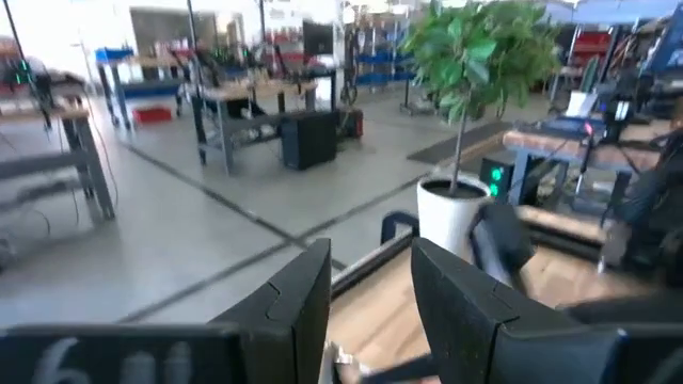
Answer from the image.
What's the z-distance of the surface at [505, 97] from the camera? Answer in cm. 53.2 centimeters
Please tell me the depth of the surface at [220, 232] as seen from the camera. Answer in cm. 259.4 centimeters
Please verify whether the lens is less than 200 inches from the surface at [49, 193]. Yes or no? yes
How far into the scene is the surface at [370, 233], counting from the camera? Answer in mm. 2607 millimeters
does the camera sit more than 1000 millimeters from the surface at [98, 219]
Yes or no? yes
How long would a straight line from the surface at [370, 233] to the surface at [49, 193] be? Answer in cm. 245.3 centimeters
